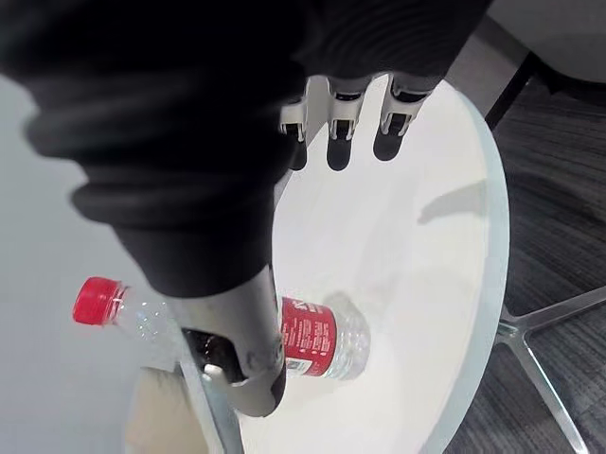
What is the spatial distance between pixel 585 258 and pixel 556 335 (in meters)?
0.172

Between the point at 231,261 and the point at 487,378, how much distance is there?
821mm

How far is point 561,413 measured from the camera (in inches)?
20.15

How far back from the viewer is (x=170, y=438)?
76.5 centimetres

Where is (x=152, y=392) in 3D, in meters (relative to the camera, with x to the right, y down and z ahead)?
(-0.397, 0.442, 0.790)

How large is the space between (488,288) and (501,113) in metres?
0.963

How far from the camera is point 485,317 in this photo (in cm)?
14.8

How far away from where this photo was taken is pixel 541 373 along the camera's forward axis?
0.543 m

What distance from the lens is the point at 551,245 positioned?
649mm

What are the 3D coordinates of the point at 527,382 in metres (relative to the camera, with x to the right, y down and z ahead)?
(0.488, 0.308, 0.582)

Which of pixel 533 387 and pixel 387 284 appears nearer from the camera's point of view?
pixel 387 284

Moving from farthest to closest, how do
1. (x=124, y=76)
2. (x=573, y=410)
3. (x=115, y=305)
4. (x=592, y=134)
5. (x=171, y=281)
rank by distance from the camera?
(x=592, y=134) → (x=573, y=410) → (x=115, y=305) → (x=171, y=281) → (x=124, y=76)

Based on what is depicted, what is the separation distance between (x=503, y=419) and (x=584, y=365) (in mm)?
199

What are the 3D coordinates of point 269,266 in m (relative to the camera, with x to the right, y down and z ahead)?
(-0.007, 0.008, 0.076)

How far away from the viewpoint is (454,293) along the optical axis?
16.5 centimetres

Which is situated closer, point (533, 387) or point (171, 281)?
point (171, 281)

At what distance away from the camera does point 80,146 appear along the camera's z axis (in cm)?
4.6

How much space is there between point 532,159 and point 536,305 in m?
0.402

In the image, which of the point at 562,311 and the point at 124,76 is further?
the point at 562,311

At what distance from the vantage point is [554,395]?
1.742 feet

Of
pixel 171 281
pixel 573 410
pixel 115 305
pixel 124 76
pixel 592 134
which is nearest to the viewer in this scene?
pixel 124 76

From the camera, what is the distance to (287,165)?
64 mm

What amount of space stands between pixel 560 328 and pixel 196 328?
2.538ft
